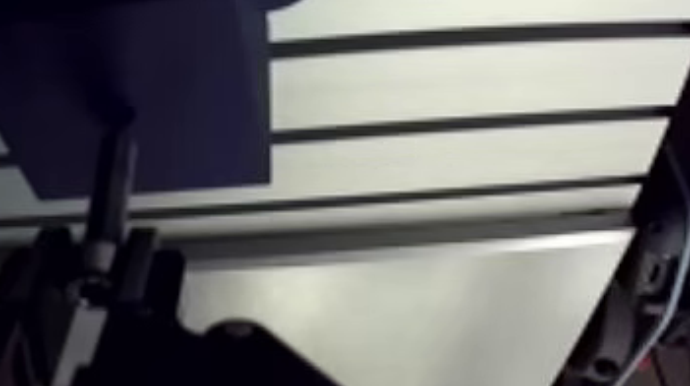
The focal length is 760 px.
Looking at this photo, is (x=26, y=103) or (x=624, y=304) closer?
(x=26, y=103)

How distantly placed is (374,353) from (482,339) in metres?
0.069

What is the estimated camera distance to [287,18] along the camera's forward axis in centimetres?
26.2

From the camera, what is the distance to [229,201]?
357 millimetres

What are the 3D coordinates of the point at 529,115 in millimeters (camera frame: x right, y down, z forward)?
(81, -33, 321)

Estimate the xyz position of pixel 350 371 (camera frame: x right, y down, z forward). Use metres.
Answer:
(0.005, 0.119, 0.496)

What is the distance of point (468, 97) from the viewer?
0.989 ft

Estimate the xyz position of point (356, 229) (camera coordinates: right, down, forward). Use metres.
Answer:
(0.006, 0.018, 0.376)

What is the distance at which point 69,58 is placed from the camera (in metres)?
0.175

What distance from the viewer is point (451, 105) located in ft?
1.000

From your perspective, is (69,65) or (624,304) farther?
(624,304)

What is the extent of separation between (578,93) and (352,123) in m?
0.096

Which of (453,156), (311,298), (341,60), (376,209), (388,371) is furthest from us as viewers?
(388,371)

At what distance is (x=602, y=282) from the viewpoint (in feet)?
1.354

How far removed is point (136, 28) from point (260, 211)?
7.75 inches

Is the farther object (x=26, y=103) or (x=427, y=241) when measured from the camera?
(x=427, y=241)

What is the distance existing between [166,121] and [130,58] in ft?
0.079

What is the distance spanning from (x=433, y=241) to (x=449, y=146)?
6.4 cm

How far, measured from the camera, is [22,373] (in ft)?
0.419

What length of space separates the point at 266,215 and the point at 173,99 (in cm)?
17.6

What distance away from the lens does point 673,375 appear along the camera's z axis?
231.5 centimetres

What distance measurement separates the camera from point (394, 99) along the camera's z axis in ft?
0.983

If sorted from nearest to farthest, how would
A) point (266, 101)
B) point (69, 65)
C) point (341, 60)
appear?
1. point (69, 65)
2. point (266, 101)
3. point (341, 60)
